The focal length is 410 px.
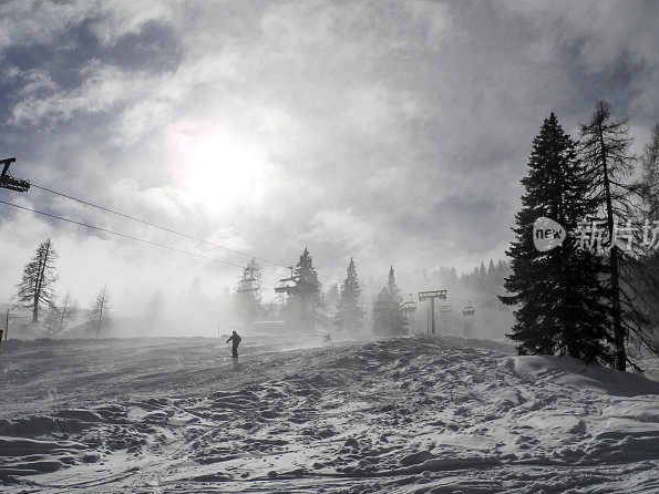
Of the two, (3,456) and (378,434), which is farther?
(378,434)

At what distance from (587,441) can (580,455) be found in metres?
0.67

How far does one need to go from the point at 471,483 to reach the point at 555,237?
613 inches

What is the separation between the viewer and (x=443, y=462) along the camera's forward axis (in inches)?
259

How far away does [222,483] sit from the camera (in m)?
6.00

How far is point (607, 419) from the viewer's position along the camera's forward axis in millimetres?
8103

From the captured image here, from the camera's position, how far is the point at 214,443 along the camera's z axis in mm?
8137

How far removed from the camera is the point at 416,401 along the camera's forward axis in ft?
37.5

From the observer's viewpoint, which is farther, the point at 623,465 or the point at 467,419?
the point at 467,419

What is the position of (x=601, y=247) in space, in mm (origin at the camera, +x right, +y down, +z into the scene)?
(12086, 24, 17930)

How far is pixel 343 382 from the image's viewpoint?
14.1m

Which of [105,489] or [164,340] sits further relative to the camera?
[164,340]

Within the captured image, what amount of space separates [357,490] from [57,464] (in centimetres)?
478

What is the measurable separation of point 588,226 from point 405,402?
12.8 meters

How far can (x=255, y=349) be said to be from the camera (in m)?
24.8

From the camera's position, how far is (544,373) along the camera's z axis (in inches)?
550

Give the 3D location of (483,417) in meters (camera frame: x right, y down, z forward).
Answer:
(3.56, 3.92, 9.49)

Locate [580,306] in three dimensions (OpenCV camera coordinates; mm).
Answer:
(10981, 2583, 17746)

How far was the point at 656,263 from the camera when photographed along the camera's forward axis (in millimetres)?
21978

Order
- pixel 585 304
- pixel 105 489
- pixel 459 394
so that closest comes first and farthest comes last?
1. pixel 105 489
2. pixel 459 394
3. pixel 585 304

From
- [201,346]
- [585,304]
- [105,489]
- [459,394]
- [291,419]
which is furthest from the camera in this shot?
[201,346]

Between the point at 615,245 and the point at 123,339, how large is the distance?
31932mm

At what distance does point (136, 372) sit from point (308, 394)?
8.19 meters
